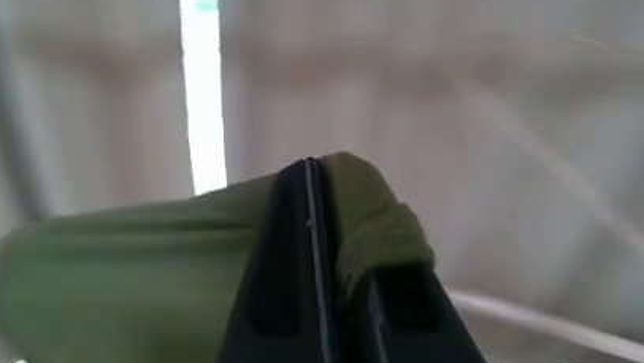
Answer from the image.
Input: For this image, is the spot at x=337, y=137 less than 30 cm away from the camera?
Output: No.
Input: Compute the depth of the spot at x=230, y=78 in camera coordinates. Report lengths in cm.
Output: 63.6
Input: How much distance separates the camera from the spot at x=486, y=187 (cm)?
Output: 78.9
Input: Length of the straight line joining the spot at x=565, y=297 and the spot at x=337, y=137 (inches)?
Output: 22.5
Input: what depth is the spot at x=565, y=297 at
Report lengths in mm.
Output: 973
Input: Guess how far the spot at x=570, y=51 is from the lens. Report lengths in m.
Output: 0.651
